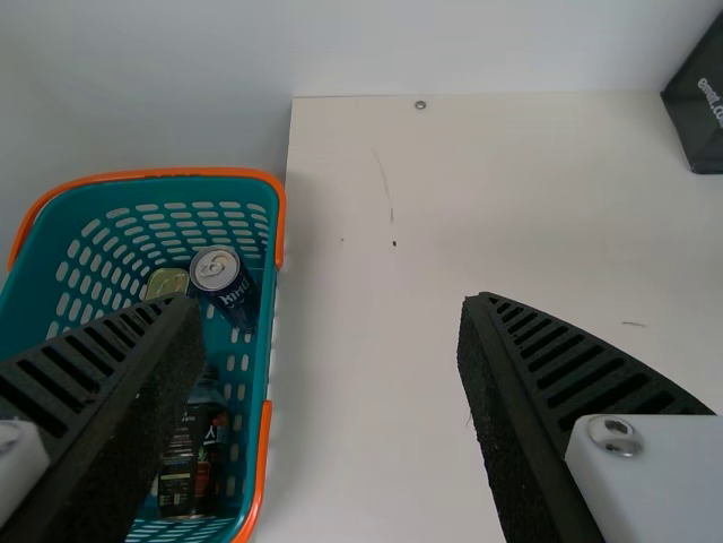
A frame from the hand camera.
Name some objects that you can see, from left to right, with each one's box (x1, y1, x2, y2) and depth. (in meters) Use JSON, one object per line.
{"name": "teal plastic basket", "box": [0, 169, 285, 543], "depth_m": 0.516}
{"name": "dark bottle", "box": [158, 365, 228, 517], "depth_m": 0.461}
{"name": "dark blue can", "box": [190, 247, 261, 333], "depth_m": 0.468}

